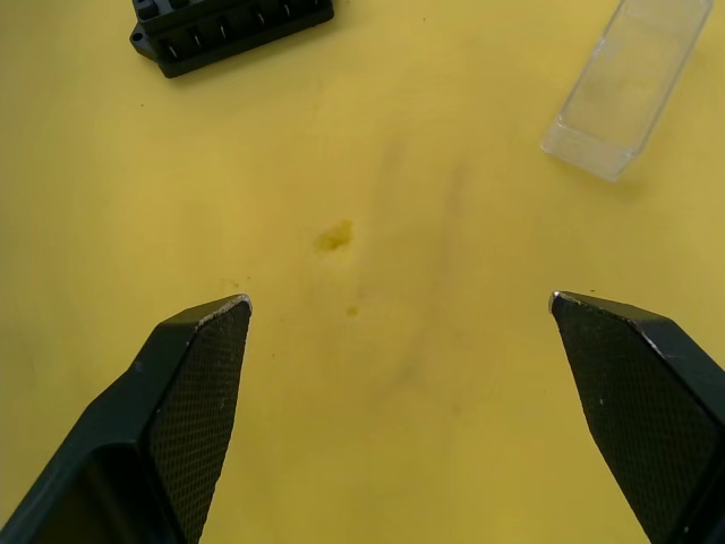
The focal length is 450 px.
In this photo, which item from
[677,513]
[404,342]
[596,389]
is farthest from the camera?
[404,342]

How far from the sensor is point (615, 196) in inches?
7.34

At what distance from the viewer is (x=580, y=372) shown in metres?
0.091

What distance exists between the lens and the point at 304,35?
224 millimetres

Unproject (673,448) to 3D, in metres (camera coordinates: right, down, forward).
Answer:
(0.045, 0.026, 0.064)

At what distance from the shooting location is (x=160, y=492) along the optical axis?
5.9 cm

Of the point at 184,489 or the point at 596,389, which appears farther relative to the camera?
the point at 596,389

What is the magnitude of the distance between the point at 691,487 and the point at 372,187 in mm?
157

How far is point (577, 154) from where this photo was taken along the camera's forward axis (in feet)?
0.628

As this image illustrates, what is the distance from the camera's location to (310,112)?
0.210 metres

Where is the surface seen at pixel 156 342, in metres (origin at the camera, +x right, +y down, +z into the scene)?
(-0.033, 0.011, 0.070)

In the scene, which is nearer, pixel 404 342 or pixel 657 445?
pixel 657 445

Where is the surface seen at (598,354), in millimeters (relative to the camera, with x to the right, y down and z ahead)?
(44, 16, 83)

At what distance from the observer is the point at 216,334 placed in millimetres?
82

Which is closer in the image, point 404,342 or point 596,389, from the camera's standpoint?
point 596,389

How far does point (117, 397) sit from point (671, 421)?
0.079 metres

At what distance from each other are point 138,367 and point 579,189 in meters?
0.184

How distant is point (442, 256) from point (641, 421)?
118mm

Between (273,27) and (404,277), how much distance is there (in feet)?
0.471

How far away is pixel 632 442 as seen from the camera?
2.87 inches

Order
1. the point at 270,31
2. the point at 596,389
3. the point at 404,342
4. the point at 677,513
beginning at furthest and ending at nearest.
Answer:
1. the point at 270,31
2. the point at 404,342
3. the point at 596,389
4. the point at 677,513

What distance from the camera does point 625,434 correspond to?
75mm

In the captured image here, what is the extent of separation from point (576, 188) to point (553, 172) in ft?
0.039
